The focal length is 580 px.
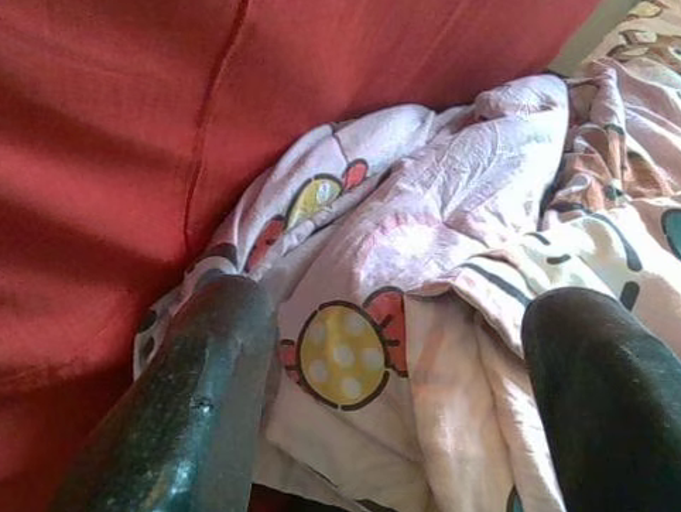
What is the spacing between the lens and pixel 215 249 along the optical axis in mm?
381

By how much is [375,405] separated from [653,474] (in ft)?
1.021

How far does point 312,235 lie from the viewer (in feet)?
1.382

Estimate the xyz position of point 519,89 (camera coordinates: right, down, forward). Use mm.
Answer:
(173, -161, 551)

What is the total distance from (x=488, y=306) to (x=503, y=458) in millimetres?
91

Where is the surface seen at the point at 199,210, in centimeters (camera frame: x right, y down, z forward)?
(-9.3, -3.0, 38.1)

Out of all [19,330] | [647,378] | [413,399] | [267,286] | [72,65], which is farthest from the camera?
[267,286]

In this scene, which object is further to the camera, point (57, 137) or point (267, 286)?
point (267, 286)

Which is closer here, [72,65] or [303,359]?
[72,65]

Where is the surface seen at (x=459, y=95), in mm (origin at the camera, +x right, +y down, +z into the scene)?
(128, -171, 610)

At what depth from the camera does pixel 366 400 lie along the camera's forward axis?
364mm

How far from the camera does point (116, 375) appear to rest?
0.379 metres

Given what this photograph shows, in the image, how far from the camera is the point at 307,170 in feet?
1.378

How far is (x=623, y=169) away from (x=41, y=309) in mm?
536

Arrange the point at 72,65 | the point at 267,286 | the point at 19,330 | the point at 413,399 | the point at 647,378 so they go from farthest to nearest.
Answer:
the point at 267,286 → the point at 413,399 → the point at 19,330 → the point at 72,65 → the point at 647,378

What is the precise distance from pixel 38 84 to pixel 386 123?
32.5cm

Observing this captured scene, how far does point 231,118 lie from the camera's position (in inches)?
13.28

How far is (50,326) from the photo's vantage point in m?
0.308

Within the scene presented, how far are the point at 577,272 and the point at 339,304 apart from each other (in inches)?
6.33

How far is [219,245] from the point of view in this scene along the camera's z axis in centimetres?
38.1

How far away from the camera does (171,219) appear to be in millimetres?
353

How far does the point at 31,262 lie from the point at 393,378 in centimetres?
21.5

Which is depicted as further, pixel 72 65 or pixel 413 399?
pixel 413 399
